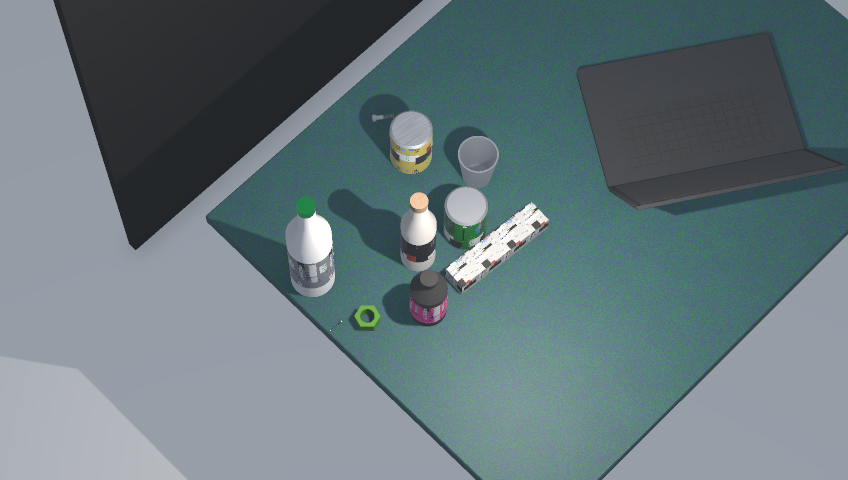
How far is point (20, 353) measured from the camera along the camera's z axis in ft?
13.55

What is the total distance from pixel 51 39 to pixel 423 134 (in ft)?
3.99

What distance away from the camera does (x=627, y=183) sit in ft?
11.81

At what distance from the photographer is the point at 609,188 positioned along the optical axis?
3594mm

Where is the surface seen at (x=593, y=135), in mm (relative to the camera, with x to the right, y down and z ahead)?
(301, -185, 3646)

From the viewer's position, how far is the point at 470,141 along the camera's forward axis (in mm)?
3556

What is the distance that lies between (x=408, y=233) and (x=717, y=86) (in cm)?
66.5

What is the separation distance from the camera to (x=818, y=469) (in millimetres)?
4054

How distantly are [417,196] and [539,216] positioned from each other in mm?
291

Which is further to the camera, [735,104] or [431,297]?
[735,104]

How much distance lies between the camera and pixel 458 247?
3556 millimetres

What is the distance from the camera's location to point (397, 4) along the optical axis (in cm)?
436.3

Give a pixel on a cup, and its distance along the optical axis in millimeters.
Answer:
(477, 160), 3615 millimeters

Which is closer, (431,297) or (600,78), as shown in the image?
(431,297)

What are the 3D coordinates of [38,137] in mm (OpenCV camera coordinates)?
(-809, -215, 4318)

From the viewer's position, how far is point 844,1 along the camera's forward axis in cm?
446.7

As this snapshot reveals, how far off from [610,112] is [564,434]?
0.60 m

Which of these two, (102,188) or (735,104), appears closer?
(735,104)

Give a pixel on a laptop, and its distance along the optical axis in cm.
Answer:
[696, 123], 364.9 cm
